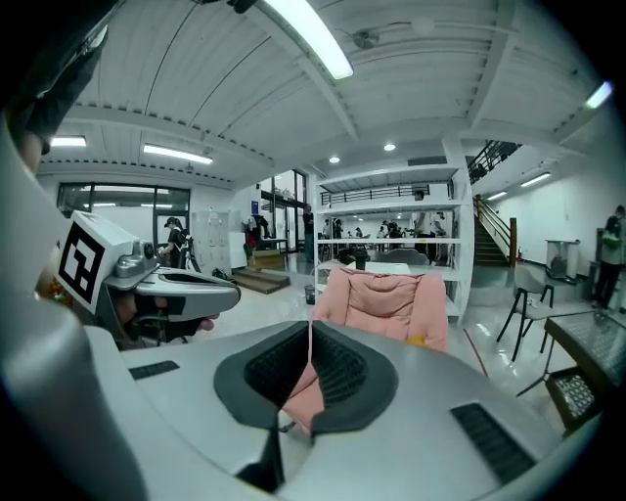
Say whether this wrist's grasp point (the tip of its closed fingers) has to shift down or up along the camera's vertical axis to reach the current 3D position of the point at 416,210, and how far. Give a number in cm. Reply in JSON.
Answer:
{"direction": "up", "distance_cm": 60.8}

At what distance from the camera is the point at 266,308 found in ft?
7.53

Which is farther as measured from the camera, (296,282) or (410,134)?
(296,282)

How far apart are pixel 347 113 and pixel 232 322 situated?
3452mm

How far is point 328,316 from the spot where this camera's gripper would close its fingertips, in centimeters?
73.8

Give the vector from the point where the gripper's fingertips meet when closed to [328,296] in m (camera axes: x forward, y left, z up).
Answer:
(0.720, -0.107, -0.220)

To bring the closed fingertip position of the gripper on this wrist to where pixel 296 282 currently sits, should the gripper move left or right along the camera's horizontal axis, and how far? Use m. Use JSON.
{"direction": "left", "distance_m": 0.319}

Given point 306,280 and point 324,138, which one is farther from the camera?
point 306,280

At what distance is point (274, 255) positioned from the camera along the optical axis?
4097 millimetres

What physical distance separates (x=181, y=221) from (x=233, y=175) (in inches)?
78.19

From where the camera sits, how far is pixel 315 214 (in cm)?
216.2

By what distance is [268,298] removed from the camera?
269.5cm

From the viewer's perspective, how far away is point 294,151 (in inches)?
113.59

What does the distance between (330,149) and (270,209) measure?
351.4 cm

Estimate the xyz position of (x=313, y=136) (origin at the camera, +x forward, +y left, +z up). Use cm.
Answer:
(237.8, -5.2, 208.5)

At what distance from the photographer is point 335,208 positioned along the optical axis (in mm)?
2012

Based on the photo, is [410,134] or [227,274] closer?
[410,134]

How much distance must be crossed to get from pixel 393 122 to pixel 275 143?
2.19 m

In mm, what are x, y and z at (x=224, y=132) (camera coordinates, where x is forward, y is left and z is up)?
(1951, 1482, 1996)

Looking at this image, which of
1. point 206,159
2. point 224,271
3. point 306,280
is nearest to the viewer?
point 206,159

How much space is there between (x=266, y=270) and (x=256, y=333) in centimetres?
409.5

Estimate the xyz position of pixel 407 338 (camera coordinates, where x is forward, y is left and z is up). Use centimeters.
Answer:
(58.8, -47.5, -44.0)

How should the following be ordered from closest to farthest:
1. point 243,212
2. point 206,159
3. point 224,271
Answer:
1. point 206,159
2. point 224,271
3. point 243,212

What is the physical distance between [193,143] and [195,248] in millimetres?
2437

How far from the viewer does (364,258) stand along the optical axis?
3.501ft

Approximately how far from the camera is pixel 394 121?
5.888 feet

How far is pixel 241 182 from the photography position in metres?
4.04
